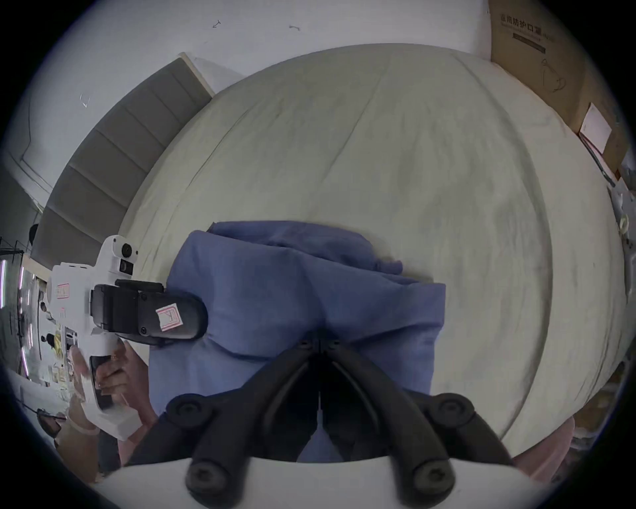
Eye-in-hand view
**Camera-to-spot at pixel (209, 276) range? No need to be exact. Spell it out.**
One hundred thirty-eight millimetres.

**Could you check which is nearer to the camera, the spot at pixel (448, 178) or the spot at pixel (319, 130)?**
The spot at pixel (448, 178).

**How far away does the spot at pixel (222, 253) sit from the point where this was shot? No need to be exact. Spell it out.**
One hundred thirty-eight millimetres.

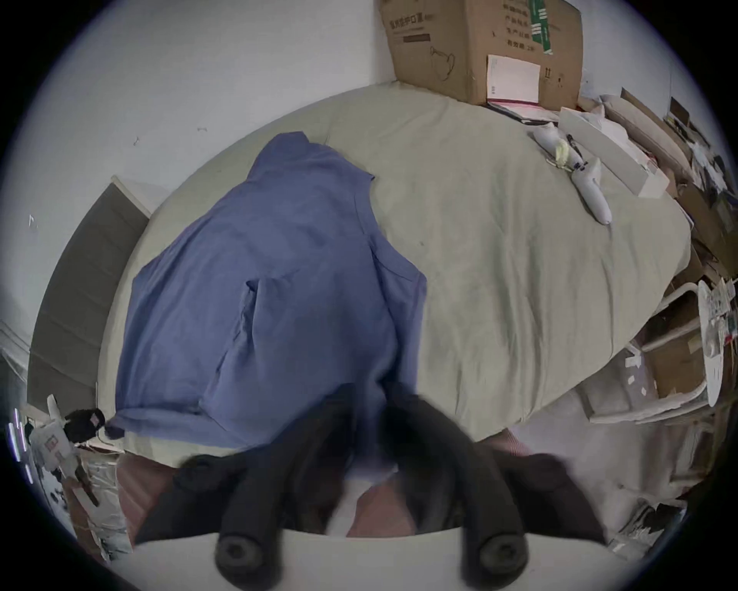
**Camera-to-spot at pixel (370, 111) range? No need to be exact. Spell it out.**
Four hundred forty-four millimetres.

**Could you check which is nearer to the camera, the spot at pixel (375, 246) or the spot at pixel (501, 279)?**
The spot at pixel (501, 279).

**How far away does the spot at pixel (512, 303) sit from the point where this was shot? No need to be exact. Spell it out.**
One hundred sixty millimetres.

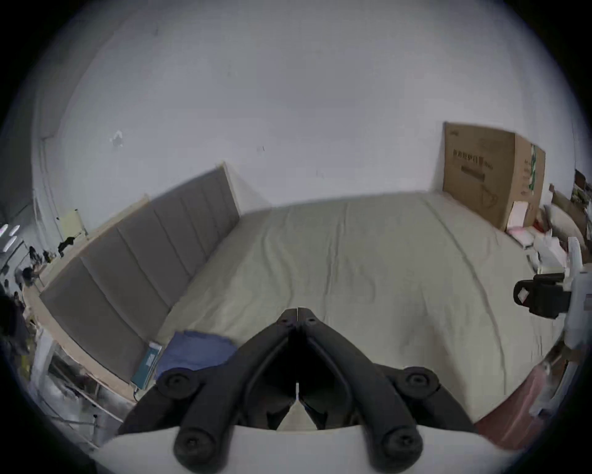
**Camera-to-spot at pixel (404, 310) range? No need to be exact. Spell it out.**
Three hundred fifty-nine millimetres.

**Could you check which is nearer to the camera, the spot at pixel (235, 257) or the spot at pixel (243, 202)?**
The spot at pixel (235, 257).

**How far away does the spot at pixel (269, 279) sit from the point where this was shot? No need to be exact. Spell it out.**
Five hundred sixty-two millimetres.

